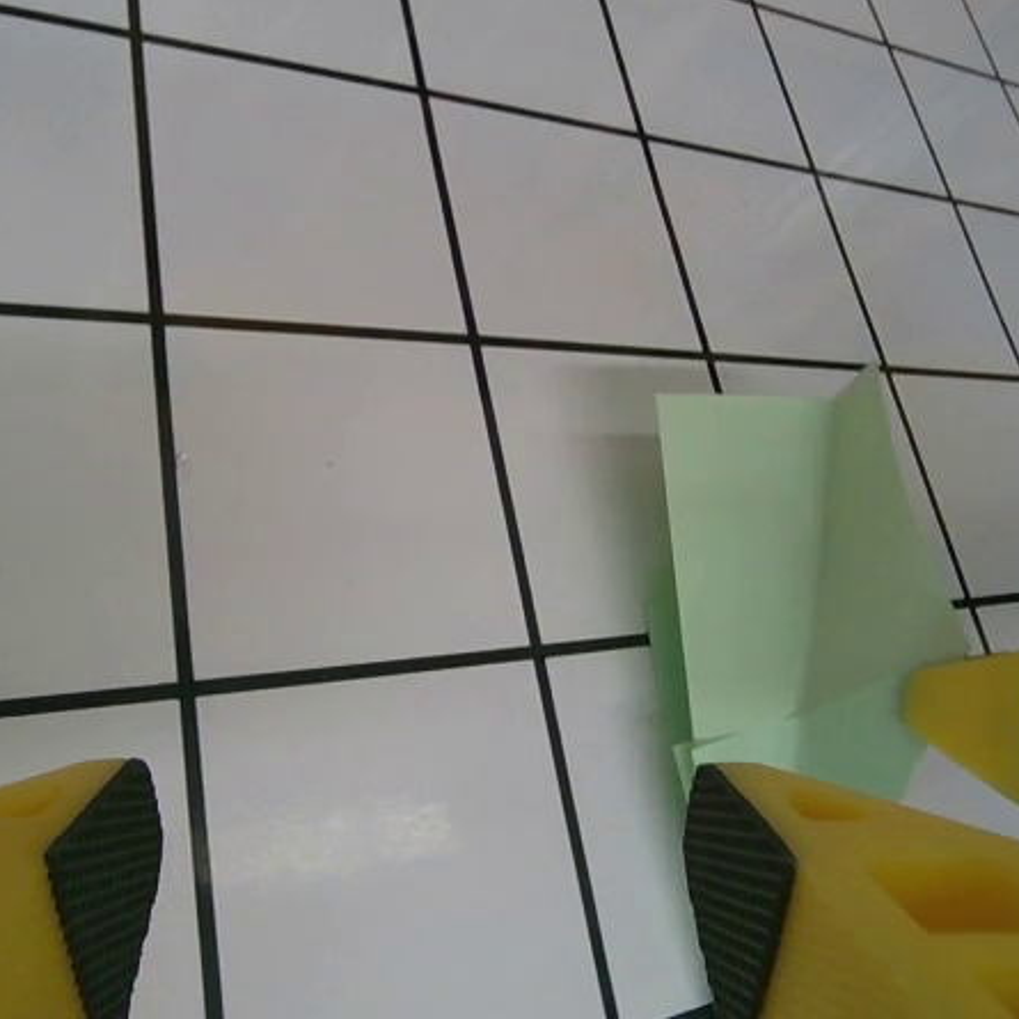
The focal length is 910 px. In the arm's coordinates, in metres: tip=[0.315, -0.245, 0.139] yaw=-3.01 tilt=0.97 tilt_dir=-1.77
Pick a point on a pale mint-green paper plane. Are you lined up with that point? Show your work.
Pale mint-green paper plane: pixel (798, 607)
Spot straight below the gripper: (165, 848)
Error right in the image: about 0.169 m
Error up in the image: about 0.068 m
Image right, in the arm's axes = (cos(yaw), sin(yaw)) = (cos(-3.01), sin(-3.01)) = (-0.991, -0.131)
Image up, in the arm's axes = (-sin(yaw), cos(yaw)) = (0.131, -0.991)
Move = error right * image right + error up * image up = 0.169 * (-0.991, -0.131) + 0.068 * (0.131, -0.991) = (-0.159, -0.090) m
Goal = tip + move = (0.315, -0.245) + (-0.159, -0.090) = (0.156, -0.335) m
Distance to move = sqrt((-0.159)^2 + (-0.090)^2) = 0.183 m
Lined up (within 0.02 m)? 0.183 >= 0.02, so no
